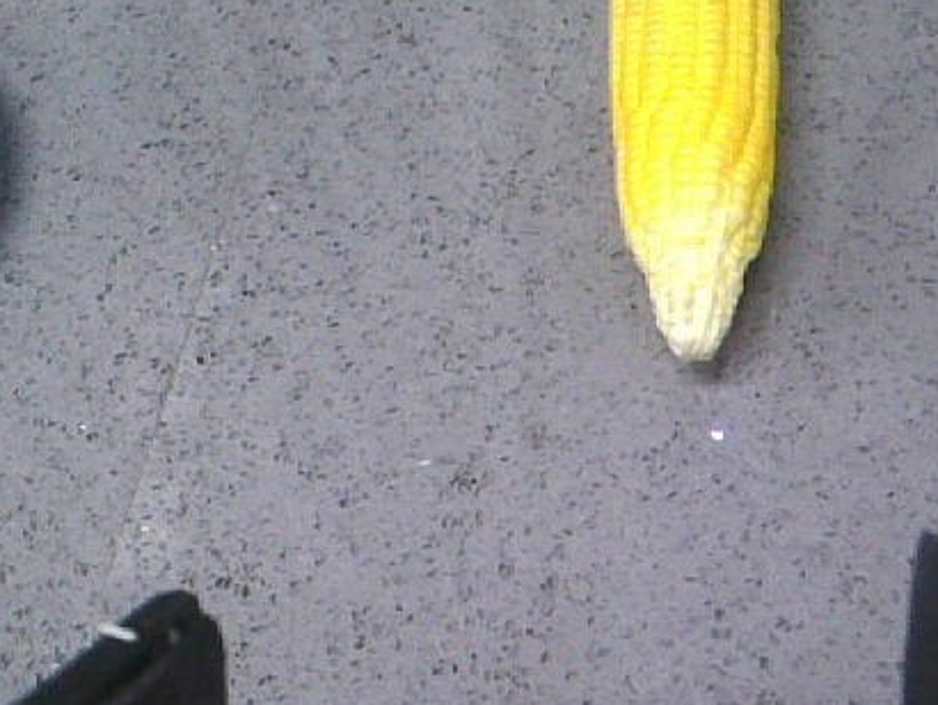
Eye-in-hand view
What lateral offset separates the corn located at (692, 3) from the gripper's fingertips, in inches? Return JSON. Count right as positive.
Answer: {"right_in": 1.4}
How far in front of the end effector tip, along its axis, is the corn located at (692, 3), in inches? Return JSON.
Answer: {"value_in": 9.3}
